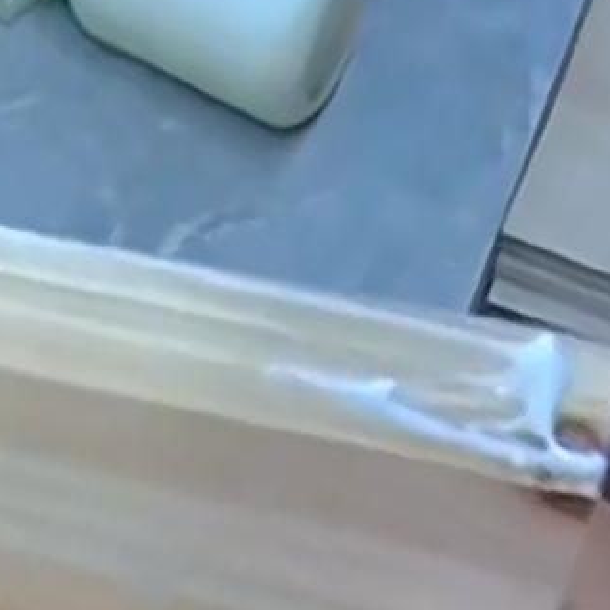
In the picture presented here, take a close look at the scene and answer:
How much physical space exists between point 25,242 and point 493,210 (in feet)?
0.924

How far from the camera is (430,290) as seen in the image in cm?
49.5

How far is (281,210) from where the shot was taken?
0.504 meters

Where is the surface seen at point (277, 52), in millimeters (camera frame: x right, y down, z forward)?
(-10, -88, 489)

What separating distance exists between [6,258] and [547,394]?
9.7 cm

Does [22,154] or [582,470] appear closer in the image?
[582,470]

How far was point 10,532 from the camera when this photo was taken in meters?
0.286

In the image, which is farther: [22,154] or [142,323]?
[22,154]

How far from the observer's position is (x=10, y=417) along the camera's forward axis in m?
0.260

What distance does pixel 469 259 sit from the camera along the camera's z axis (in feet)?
1.632

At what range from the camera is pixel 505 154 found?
1.706 feet

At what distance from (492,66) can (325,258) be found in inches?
4.08

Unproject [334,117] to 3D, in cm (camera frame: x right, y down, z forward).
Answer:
(1.1, -6.9, 51.9)

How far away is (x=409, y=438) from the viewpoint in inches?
9.36

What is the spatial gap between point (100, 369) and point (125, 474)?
25mm

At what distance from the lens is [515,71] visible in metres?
0.536

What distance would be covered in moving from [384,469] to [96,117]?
12.19 inches

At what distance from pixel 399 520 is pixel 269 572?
0.110ft

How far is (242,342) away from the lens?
9.60 inches

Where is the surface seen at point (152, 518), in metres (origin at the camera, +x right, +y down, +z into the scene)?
(-0.029, 0.041, 0.269)
